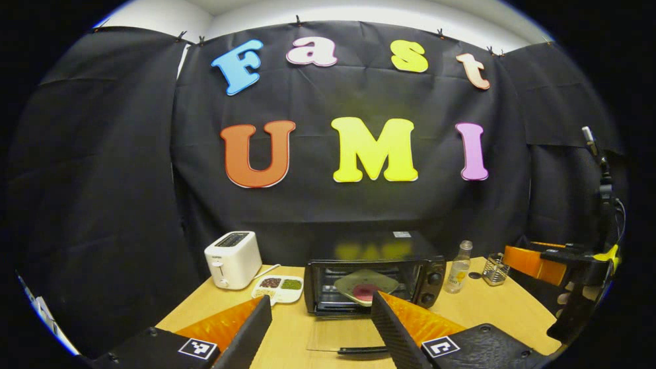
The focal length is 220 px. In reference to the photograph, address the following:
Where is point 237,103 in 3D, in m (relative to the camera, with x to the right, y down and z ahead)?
(-0.365, -0.388, 0.757)

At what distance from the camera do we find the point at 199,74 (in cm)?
69.6

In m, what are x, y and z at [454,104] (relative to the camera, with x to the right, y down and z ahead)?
(0.542, -0.413, 0.739)

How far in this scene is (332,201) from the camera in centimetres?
77.5

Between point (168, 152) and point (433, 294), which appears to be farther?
point (168, 152)

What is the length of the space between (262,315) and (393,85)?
0.93 m

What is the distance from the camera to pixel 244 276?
531 mm

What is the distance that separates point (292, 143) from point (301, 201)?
0.824ft

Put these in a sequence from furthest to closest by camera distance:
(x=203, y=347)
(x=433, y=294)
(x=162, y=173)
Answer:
(x=162, y=173) → (x=433, y=294) → (x=203, y=347)

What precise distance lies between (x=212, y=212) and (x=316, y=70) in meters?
0.78

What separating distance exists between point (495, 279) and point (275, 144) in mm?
928

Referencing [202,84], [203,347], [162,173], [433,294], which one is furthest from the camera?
[202,84]

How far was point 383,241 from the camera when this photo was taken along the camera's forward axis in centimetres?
50.4

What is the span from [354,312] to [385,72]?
3.185ft

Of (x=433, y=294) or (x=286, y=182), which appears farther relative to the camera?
(x=286, y=182)

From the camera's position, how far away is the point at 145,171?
0.56 metres

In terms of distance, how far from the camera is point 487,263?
0.50 meters

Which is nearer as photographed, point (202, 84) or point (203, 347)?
point (203, 347)

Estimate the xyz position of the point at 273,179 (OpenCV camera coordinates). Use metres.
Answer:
(-0.202, -0.022, 0.770)

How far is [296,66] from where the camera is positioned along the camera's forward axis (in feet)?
2.48

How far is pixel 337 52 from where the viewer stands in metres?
0.76

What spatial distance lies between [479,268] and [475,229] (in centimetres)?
25.2

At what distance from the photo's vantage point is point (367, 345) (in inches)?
12.19
